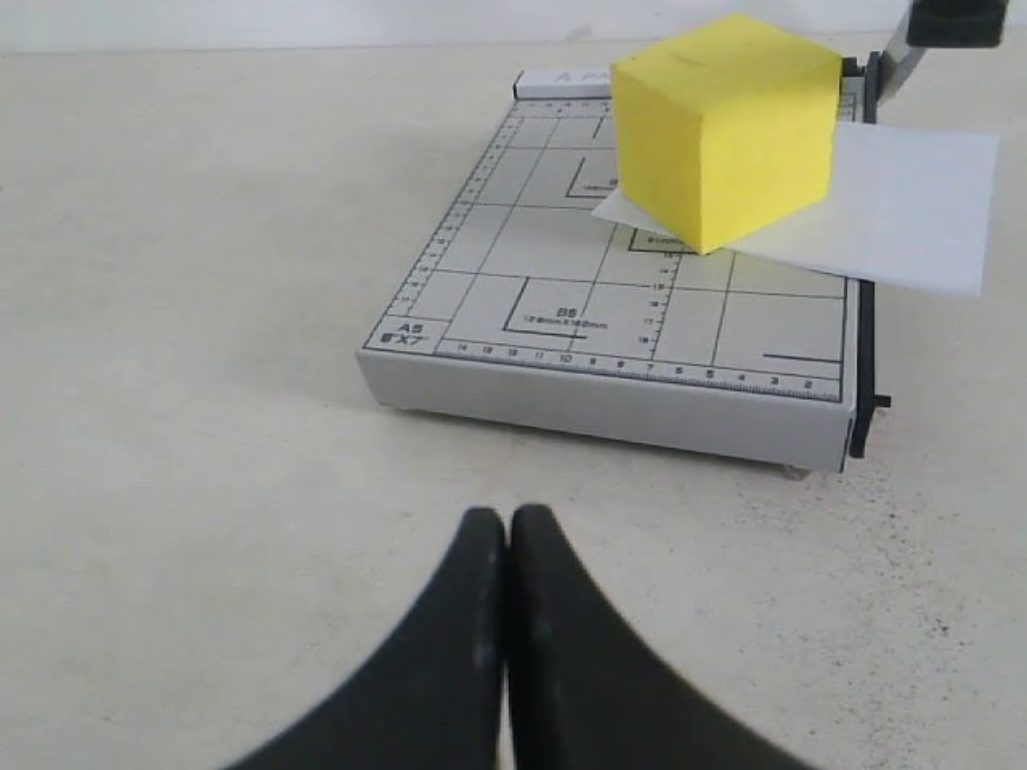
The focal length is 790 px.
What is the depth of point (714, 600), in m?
0.246
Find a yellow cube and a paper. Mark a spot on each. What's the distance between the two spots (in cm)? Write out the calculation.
Yellow cube: at (726, 108), depth ≈ 27.2 cm
Paper: at (901, 220), depth ≈ 30.5 cm
Offset in the image plane ≈ 8.2 cm
Depth offset = 30.5 - 27.2 = 3.3 cm
Distance = √(offset in the image plane² + depth offset²) = √(8.2² + 3.3²) = 8.8 cm
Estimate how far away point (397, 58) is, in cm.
61.7
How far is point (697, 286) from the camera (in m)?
0.298
